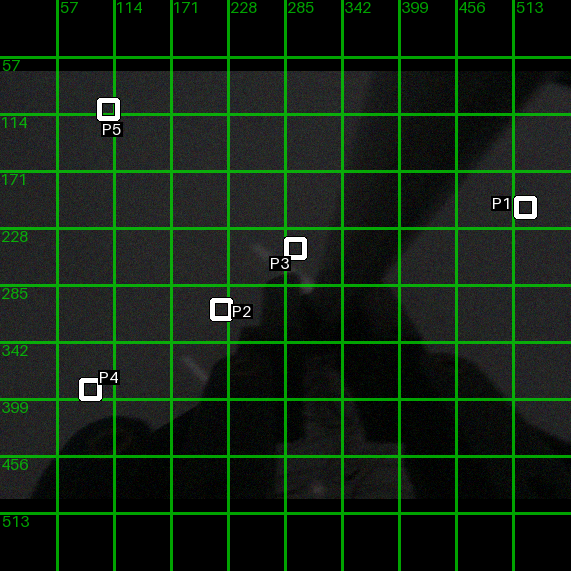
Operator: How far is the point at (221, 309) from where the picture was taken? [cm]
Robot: 13.6 cm
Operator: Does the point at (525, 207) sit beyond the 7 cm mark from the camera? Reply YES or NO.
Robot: YES
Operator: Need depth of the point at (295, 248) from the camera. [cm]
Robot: 13.4 cm
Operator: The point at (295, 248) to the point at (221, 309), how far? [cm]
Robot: 3.3 cm
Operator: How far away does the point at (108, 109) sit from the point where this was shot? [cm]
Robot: 18.6 cm
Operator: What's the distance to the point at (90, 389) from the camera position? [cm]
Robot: 14.2 cm
